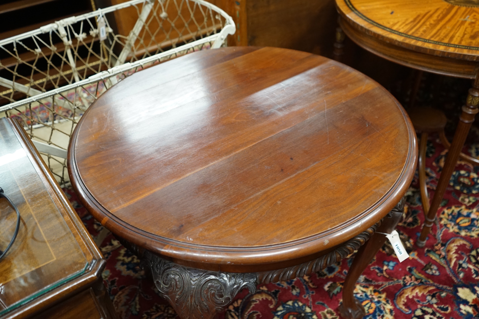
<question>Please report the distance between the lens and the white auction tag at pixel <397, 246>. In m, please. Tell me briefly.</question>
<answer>The distance between the lens and the white auction tag at pixel <397, 246> is 1.21 m.</answer>
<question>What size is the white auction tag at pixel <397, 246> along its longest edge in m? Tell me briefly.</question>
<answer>The overall length of the white auction tag at pixel <397, 246> works out to 0.07 m.</answer>
